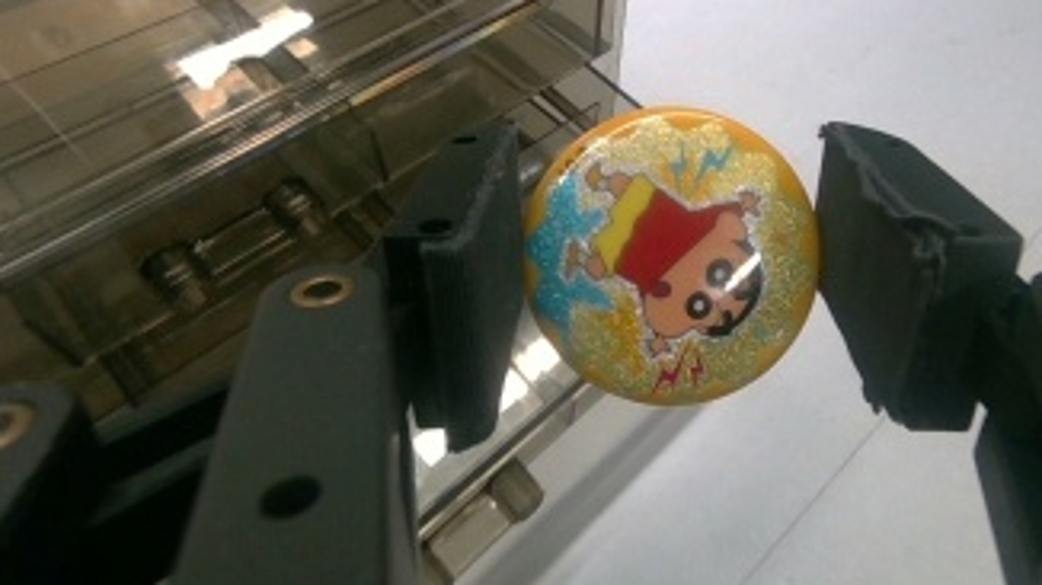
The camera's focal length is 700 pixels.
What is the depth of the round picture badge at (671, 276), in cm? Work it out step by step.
Real size ≈ 4.1 cm
Endpoints: (671, 110), (671, 404)
Size in pixels = 404 - 110 = 294 px
Depth = focal length × real size / size in pixels = 700 × 4.1 / 294 = 9.8 cm
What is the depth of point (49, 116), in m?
0.137
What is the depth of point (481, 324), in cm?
8.2
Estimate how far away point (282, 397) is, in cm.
6.1
